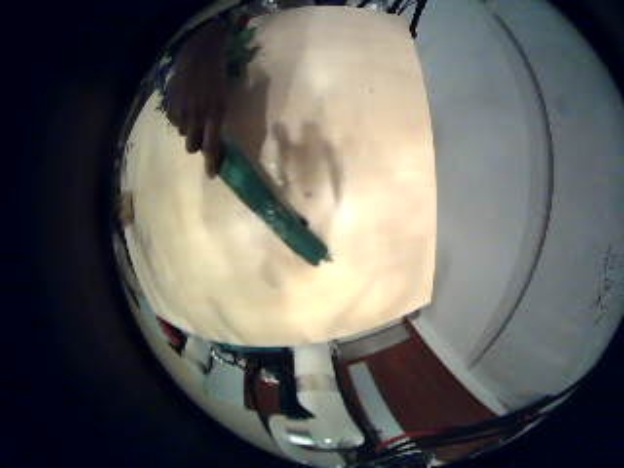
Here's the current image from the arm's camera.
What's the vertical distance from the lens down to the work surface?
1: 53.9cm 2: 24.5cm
2
